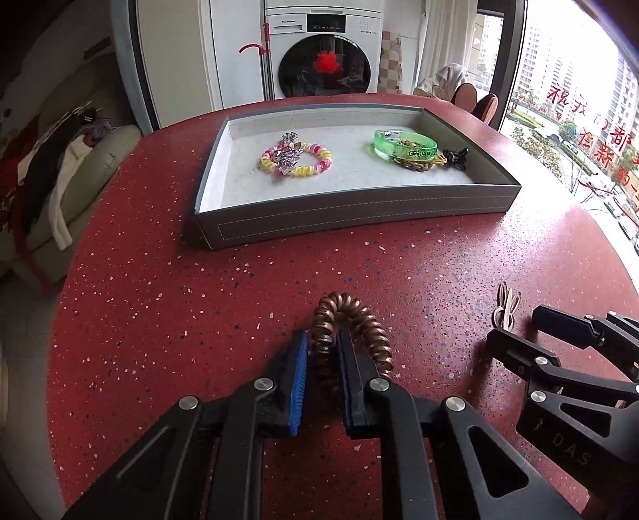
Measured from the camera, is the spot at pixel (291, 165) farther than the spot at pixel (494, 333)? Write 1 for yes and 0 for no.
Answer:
1
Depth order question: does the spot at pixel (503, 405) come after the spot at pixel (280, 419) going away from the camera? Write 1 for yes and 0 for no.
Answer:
1
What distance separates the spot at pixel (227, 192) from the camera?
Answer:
0.204 m
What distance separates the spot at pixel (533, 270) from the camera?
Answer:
0.159 m
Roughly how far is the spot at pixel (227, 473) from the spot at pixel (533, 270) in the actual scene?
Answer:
0.247 m
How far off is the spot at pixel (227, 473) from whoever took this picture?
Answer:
0.041 m
